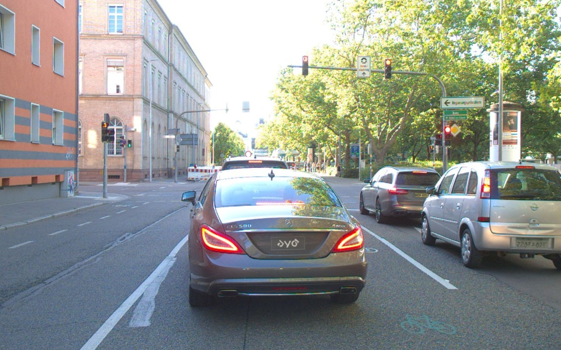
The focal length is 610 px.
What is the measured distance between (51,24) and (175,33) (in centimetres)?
3428

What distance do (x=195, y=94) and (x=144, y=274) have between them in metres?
68.8

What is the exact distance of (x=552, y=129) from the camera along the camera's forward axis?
2125 inches

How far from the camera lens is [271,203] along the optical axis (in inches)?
243

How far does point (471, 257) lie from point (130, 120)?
37.5 meters

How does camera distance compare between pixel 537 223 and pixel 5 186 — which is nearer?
pixel 537 223

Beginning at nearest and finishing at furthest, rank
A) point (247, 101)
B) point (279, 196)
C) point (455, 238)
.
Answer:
point (279, 196) → point (455, 238) → point (247, 101)

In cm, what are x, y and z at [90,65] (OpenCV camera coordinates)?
(-1378, -758, 4388)

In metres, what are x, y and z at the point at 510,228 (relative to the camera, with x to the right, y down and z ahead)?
(3.39, 0.75, 8.99)

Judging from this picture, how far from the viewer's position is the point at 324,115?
66.3 metres

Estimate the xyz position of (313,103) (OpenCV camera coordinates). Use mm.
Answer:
(3591, -7570, 67211)

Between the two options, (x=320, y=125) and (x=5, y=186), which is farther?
(x=320, y=125)

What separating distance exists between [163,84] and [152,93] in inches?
176

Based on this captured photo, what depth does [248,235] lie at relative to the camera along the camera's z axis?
18.6ft

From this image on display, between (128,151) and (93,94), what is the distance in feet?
15.3

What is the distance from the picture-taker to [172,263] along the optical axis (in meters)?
9.47

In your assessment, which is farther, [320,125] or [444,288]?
[320,125]

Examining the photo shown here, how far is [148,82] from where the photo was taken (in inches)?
1835

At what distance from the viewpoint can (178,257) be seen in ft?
33.0

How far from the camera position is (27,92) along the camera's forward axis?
21291 millimetres

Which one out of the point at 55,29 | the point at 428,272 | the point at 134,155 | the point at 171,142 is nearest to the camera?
the point at 428,272

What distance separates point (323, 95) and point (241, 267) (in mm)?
60739

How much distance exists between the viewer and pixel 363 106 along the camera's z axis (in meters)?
54.7
